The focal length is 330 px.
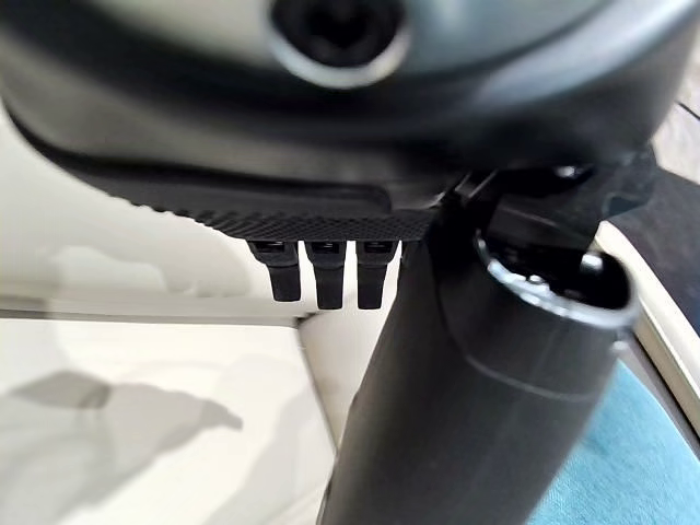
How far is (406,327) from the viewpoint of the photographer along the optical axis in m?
0.071

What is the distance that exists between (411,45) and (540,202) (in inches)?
1.49

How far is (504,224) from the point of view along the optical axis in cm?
6.5

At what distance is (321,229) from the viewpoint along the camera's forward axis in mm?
84

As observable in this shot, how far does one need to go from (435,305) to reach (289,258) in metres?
0.081

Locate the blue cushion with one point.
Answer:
(623, 461)

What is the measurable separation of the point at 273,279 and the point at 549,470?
0.385 feet

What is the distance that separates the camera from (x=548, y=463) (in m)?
0.066

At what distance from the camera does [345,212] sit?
0.070 m

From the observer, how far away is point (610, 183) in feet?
0.202

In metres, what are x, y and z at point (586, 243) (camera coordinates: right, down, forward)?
(0.043, -0.006, 0.065)

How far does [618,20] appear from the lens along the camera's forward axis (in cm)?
3.9

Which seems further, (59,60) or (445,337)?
(445,337)

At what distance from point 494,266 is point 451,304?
1.0 cm

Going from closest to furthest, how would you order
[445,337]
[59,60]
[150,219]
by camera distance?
[59,60], [445,337], [150,219]

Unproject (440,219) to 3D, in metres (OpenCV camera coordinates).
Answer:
(0.016, -0.012, 0.070)

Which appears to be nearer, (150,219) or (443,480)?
(443,480)

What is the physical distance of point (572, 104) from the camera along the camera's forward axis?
0.047m
